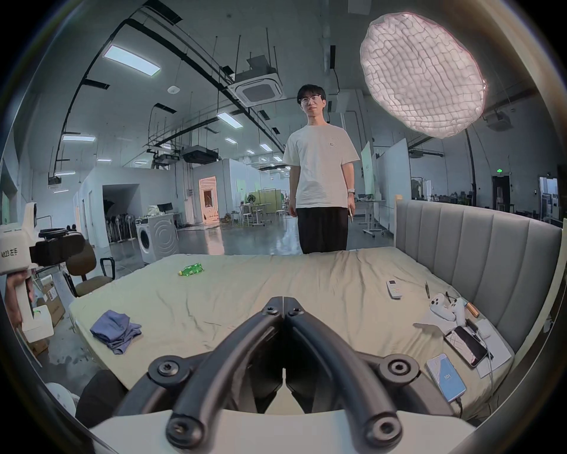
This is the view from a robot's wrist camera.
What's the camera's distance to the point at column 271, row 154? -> 7866 millimeters.
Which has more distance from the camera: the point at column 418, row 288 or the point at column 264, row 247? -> The point at column 264, row 247.
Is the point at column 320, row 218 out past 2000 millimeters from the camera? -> No.
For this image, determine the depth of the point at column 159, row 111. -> 4487 millimeters.
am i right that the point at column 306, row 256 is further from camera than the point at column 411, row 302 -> Yes.
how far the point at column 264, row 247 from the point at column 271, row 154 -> 6026 millimeters.
